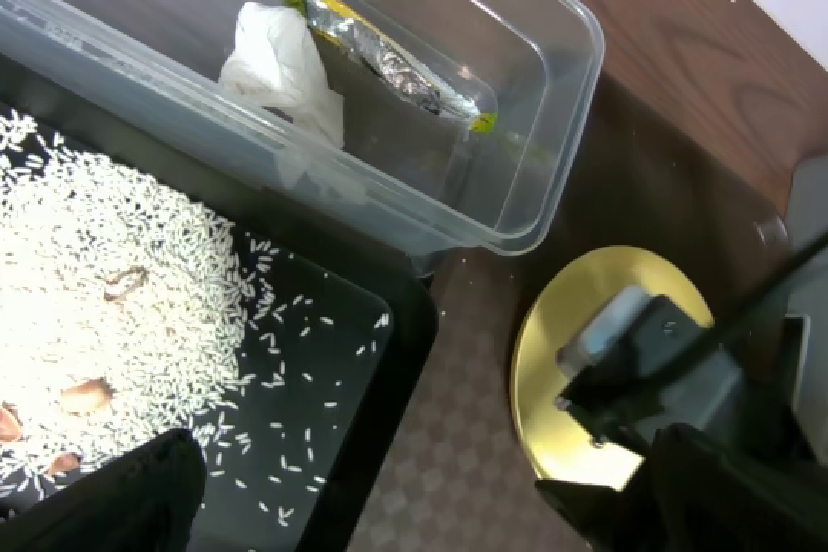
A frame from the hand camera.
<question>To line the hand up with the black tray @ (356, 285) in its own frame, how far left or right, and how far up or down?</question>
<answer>Left 1.5 inches / down 2.2 inches.</answer>
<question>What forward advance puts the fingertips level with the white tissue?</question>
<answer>7.8 inches.</answer>
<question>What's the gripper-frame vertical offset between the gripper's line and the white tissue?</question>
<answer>Up 2.2 inches.</answer>
